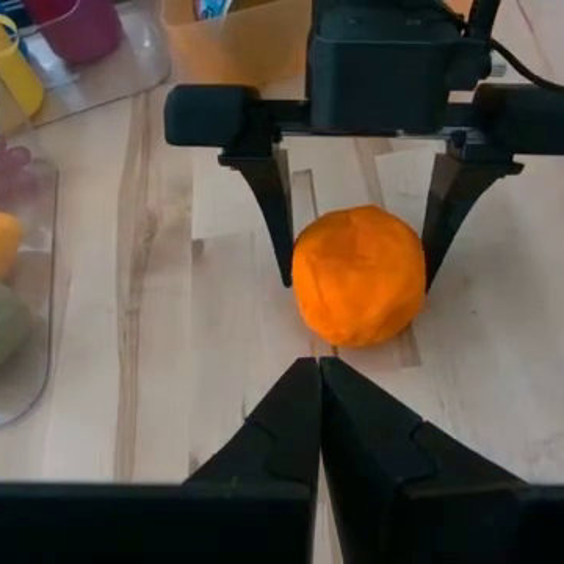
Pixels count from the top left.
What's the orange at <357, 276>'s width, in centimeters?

6.6 centimeters.

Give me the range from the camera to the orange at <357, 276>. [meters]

0.246 meters.

